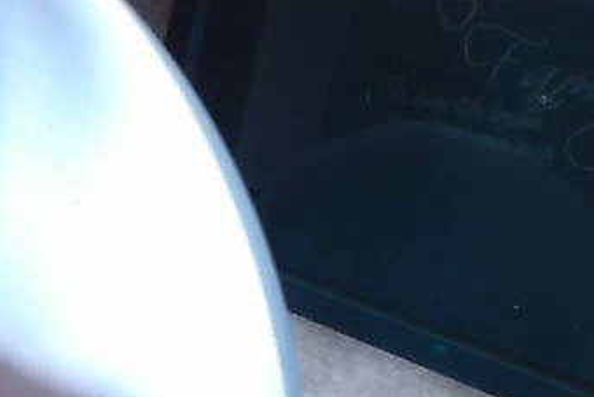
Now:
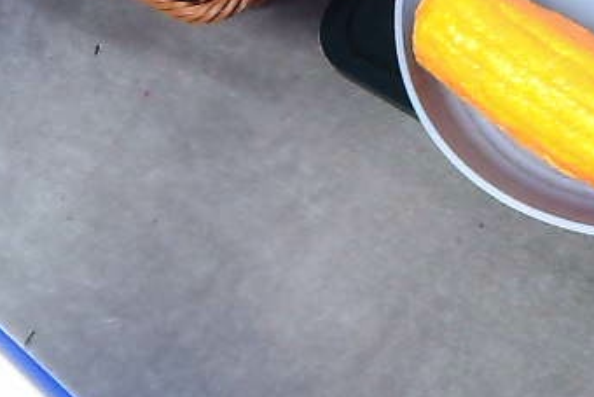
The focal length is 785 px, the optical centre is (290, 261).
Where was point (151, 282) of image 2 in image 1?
out of view
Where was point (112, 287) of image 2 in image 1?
out of view
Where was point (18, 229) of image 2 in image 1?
out of view
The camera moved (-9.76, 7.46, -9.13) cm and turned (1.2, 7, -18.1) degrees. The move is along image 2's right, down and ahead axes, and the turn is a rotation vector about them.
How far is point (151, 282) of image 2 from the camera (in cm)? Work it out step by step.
In image 1: out of view, so can't triangulate
Depth by eye ≈ 38.7 cm
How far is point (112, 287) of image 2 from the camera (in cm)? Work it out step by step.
In image 1: out of view, so can't triangulate
Depth by eye ≈ 39.6 cm
